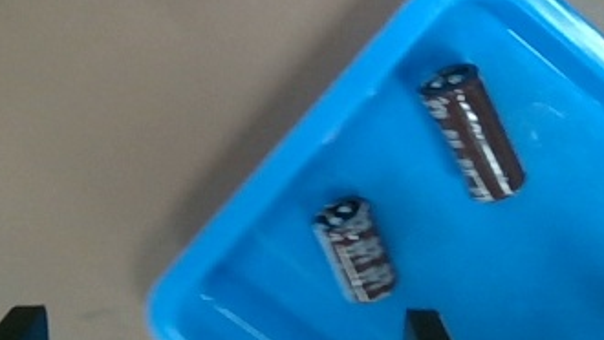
What is the longest dimension of one of the capacitors?
0.052 metres
I'm curious how wide one of the capacitors is.
0.027 metres
